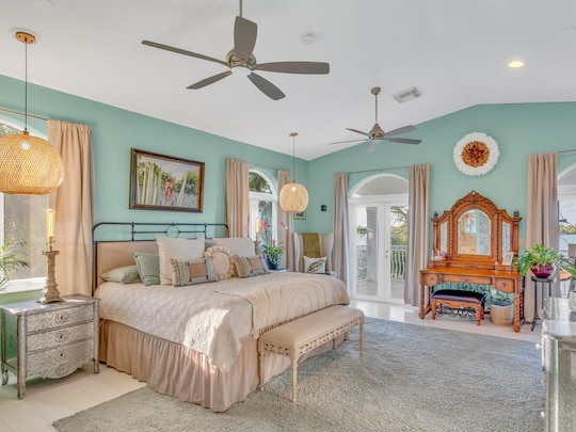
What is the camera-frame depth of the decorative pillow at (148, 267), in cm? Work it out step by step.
Edges: (146, 253), (146, 285)
Actual span parallel to the image plane ≈ 34.0 cm
Span in pixels = 285 − 253 = 32 px
Focal length ≈ 360 px
Distance from the camera = focal length × actual span ÷ span in pixels = 360 × 34.0 ÷ 32 = 382.5 cm
